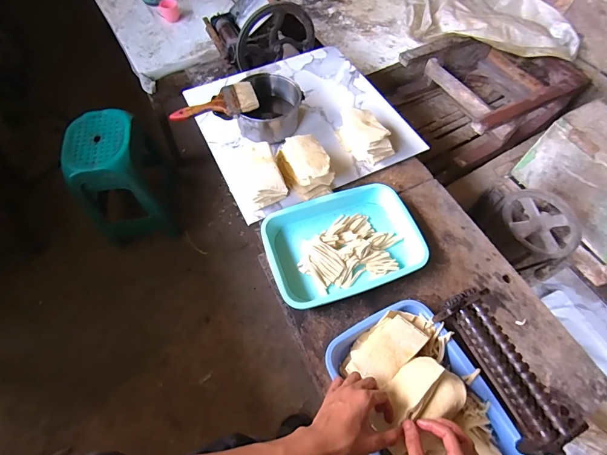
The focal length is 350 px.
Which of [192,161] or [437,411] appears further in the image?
[192,161]

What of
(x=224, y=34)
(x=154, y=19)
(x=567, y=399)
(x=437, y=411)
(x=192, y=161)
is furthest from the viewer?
(x=192, y=161)

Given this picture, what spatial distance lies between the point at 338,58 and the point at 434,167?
1.899ft

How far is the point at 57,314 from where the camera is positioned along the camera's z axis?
1.545 metres

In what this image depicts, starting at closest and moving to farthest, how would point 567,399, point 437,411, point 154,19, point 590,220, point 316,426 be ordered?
point 316,426
point 437,411
point 567,399
point 590,220
point 154,19

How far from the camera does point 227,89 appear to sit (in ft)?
2.752

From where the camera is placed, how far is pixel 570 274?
144.5 cm

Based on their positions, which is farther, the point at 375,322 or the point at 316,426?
the point at 375,322

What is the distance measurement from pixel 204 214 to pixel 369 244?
1.212 meters

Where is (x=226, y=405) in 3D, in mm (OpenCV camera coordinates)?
(-301, 691, 1349)

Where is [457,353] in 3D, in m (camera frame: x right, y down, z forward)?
(0.270, 0.220, 0.605)

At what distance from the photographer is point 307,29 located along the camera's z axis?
1110mm

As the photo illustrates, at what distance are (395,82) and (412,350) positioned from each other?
4.129ft

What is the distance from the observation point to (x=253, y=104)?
817 mm

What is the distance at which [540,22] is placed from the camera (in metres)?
1.456

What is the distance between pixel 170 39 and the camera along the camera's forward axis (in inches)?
60.56

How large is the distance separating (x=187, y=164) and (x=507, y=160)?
1489 mm

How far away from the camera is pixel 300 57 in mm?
1094

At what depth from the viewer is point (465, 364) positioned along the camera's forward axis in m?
0.596

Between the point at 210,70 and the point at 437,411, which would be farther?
the point at 210,70

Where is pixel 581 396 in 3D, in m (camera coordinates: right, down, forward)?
(0.493, 0.300, 0.613)

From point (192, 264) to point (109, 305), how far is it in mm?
404

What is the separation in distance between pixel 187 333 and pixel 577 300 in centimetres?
165.6
